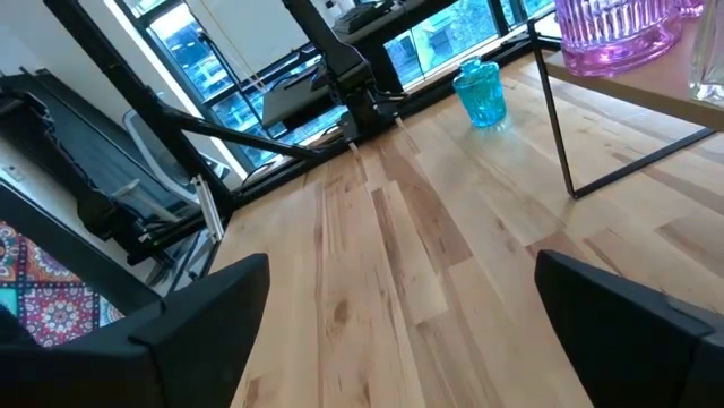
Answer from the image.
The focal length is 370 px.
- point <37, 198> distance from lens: 227.5 cm.
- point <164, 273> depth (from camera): 303.7 cm.
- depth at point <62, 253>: 200.1 cm.
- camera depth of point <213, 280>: 8.3 cm.
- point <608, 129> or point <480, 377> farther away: Point <608, 129>.
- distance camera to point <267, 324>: 44.4 cm.
